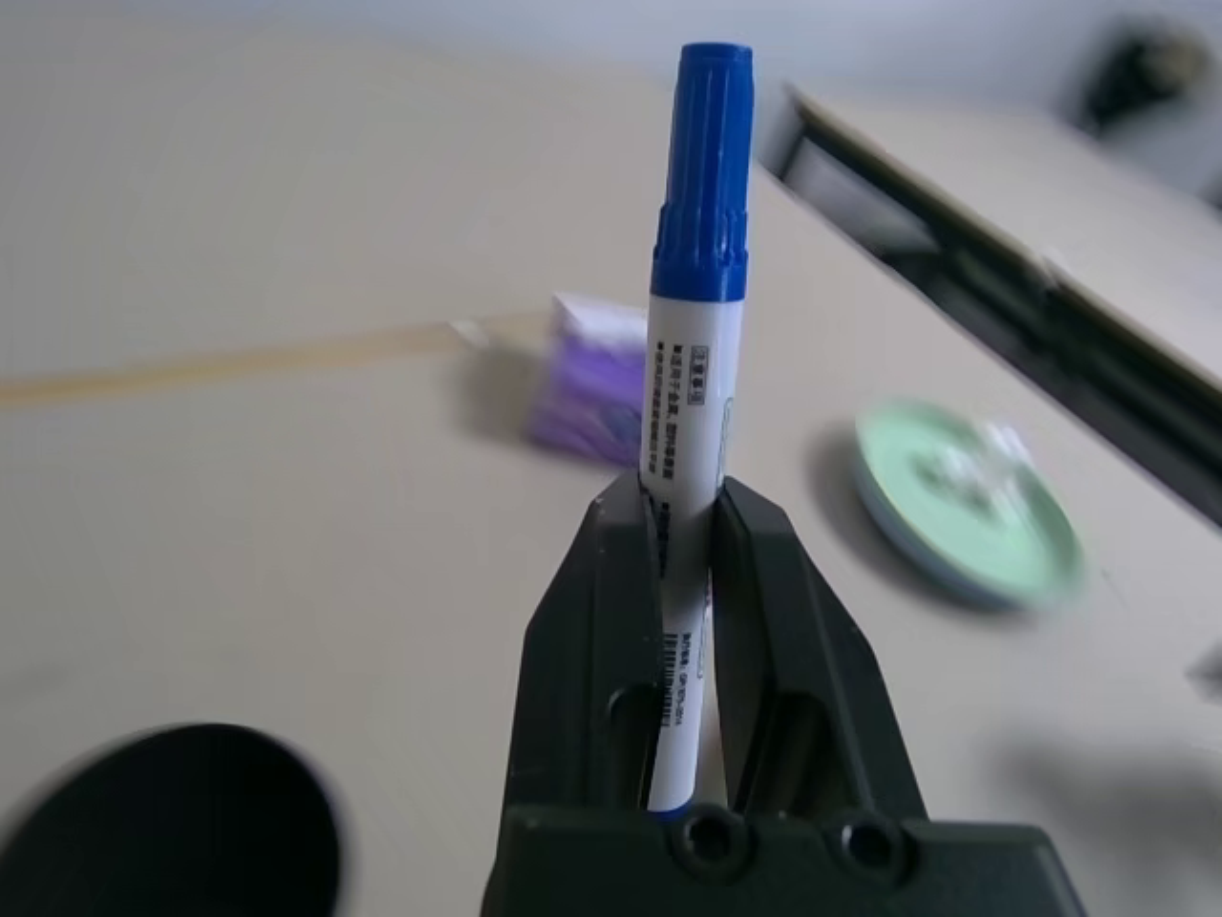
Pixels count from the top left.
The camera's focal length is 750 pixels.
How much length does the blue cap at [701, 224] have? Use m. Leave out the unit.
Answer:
0.035
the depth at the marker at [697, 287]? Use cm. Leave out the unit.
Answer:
11.0
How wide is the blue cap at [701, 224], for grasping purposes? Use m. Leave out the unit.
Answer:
0.011
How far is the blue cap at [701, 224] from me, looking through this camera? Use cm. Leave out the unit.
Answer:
10.8
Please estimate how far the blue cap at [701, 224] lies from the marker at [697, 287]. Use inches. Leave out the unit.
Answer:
0.3
